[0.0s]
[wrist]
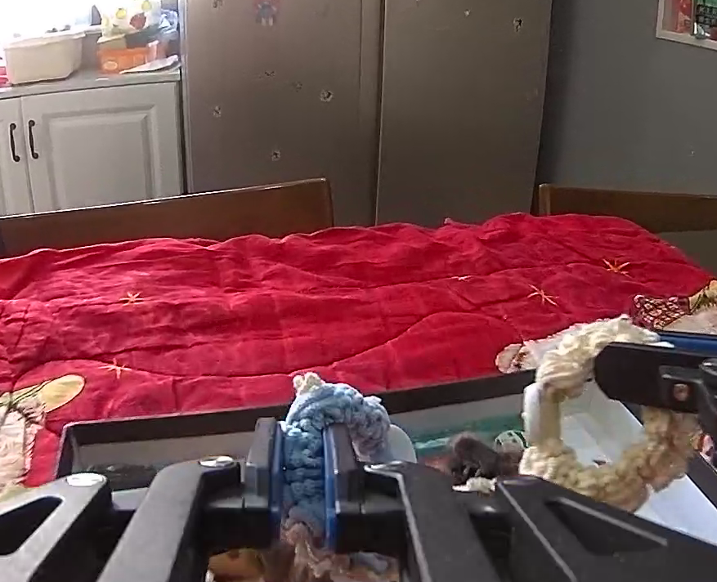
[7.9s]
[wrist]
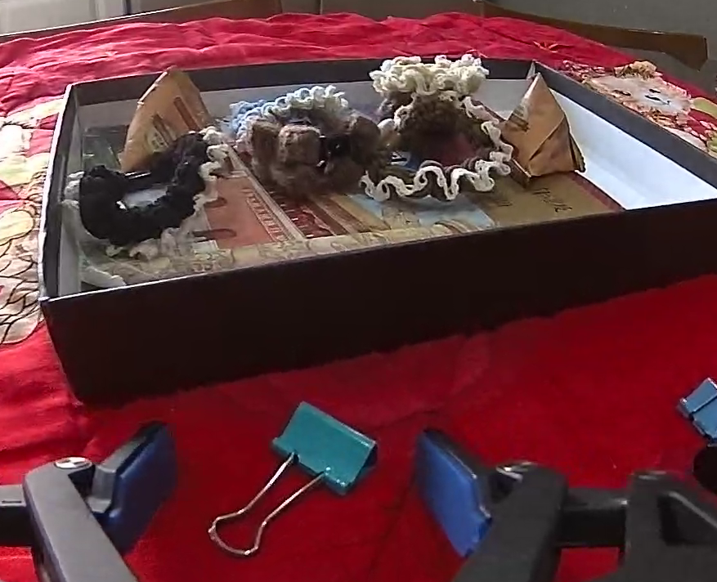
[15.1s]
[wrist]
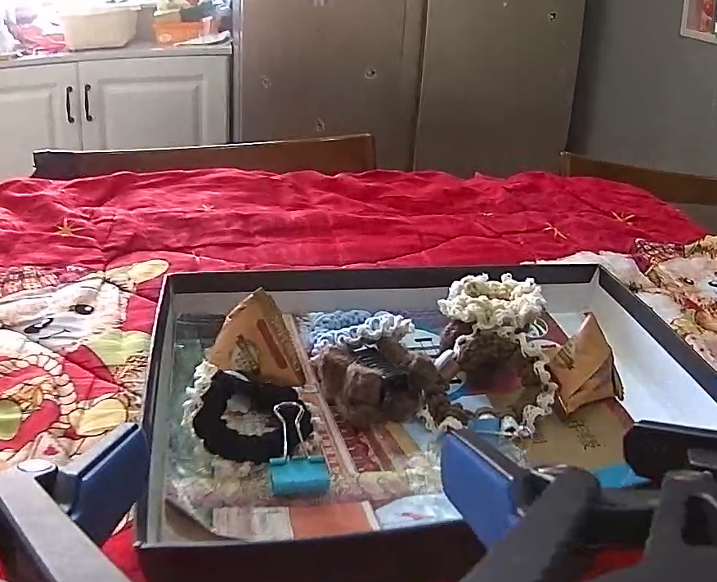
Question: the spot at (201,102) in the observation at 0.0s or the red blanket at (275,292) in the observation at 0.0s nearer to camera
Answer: red blanket at (275,292) in the observation at 0.0s

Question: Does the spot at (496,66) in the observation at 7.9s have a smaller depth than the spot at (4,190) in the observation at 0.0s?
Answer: yes

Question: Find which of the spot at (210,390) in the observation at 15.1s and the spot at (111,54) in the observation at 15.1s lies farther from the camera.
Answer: spot at (111,54) in the observation at 15.1s

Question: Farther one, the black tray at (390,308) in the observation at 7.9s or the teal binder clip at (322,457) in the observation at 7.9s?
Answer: black tray

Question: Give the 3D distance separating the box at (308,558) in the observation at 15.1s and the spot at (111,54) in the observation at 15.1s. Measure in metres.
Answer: 1.74

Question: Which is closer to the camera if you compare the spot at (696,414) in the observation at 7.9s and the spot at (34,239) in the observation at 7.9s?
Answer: spot at (696,414) in the observation at 7.9s

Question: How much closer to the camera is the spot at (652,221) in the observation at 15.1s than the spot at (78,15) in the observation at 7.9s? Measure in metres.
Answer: 0.83

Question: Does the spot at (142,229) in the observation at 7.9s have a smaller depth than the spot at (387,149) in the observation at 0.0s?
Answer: yes

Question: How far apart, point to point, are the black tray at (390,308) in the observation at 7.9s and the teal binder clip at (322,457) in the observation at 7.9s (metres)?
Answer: 0.05

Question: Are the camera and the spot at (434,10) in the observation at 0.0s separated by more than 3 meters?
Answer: no

